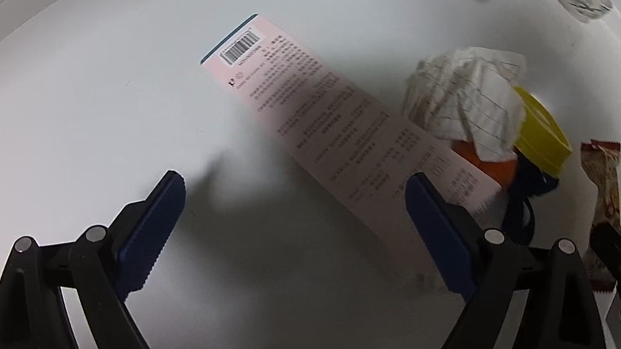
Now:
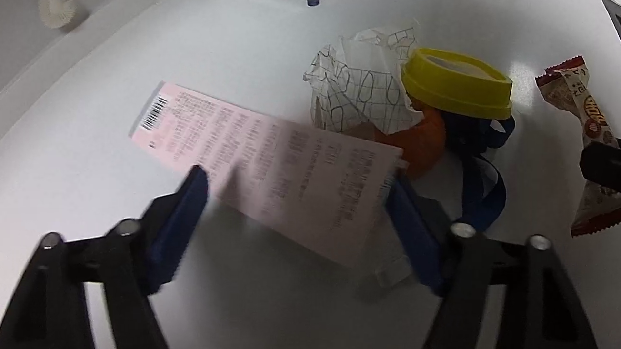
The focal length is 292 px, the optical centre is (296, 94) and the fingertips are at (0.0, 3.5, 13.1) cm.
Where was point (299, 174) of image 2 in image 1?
[401, 172]
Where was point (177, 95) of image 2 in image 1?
[273, 36]
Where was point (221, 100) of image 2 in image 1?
[323, 61]
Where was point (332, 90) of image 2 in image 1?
[452, 101]
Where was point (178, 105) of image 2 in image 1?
[272, 49]
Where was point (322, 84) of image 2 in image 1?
[437, 88]
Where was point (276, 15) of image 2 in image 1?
out of view
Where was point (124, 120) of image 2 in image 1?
[197, 41]
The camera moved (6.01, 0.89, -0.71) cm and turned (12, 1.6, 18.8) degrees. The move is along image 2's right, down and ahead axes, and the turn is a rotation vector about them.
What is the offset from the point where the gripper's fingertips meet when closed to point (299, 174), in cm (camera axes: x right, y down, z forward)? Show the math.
Same point in image 1: (401, 172)
Lens distortion: small
Corrected for the turn = (401, 172) rotated by (-12, -1.6, -18.8) degrees = (430, 199)
Parallax in x = 430 - 299 = 131 px
Pixels from centre = 430 - 296 = 134 px
Depth = (focal length · move right - pixels from centre · move ahead) / parallax = (292 · 6.01 - 134 · (-0.71)) / 131 = (1754.92 - (-95.14)) / 131 = 1850.06 / 131 = 14.1 cm
Right of the camera = (x - centre x) · depth / focal length = (299 - 296) · 14.1 / 292 = 0.1 cm
Down from the camera = (y - centre y) · depth / focal length = (174 - 94) · 14.1 / 292 = 3.9 cm
Offset = (right, down, depth) - fingertips = (0.1, 3.9, 14.1) - (0.0, 3.5, 13.1) = (0.1, 0.4, 1.0) cm
Would closing now pinch that exact spot? maybe
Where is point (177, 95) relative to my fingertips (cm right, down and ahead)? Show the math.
Same point in image 1: (273, 36)
Lens distortion: too large to triangulate
Estimated depth ≈ 20.6 cm
Right of the camera ≈ -8.9 cm
Down from the camera ≈ 0.1 cm
Offset = (right, down, depth) - fingertips = (-8.9, 0.1, 20.6) - (0.0, 3.5, 13.1) = (-8.9, -3.4, 7.5) cm
Would closing now pinch that exact spot? no
